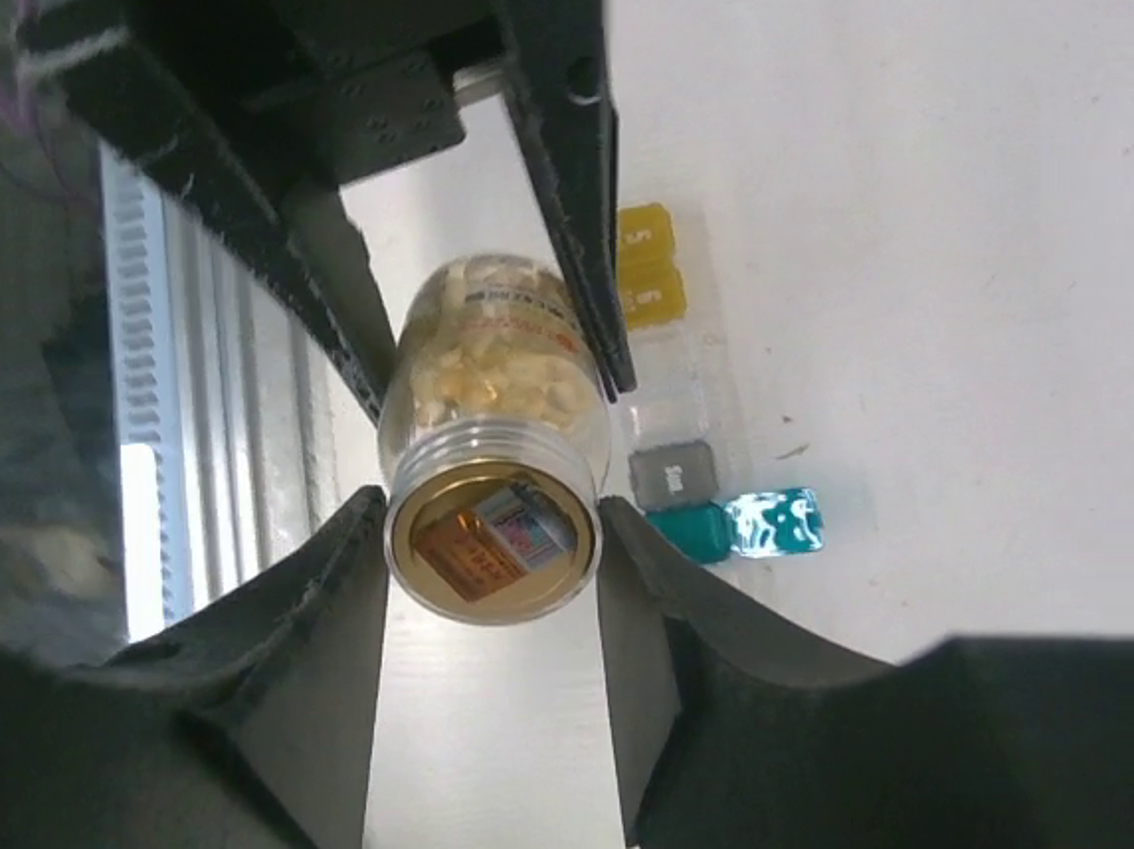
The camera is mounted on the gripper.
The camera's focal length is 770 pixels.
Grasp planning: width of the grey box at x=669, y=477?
3.9 cm
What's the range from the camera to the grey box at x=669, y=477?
35.8 cm
